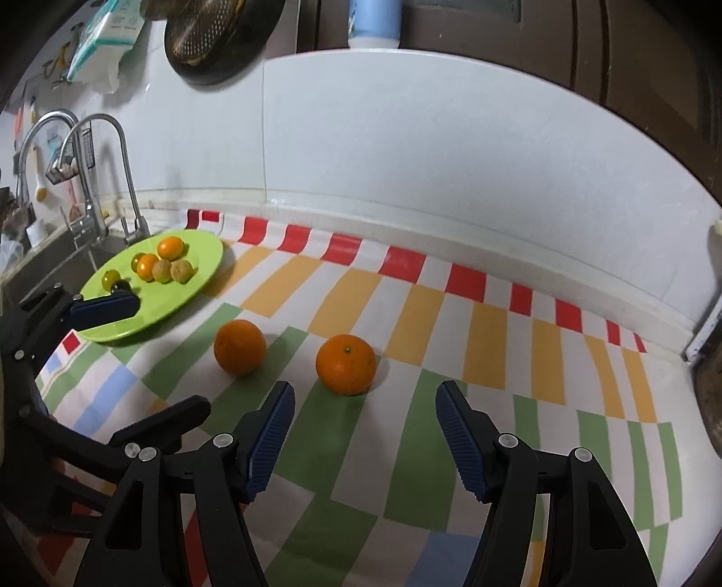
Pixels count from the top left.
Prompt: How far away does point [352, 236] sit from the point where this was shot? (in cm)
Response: 32 centimetres from the camera.

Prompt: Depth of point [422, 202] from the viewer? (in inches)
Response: Somewhere near 11 inches.

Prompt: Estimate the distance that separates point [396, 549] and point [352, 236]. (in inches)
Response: Close to 12 inches.

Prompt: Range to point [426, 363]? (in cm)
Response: That's 21 centimetres.

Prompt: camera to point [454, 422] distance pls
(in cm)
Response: The depth is 9 centimetres.

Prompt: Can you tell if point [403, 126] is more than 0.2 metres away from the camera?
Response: Yes.

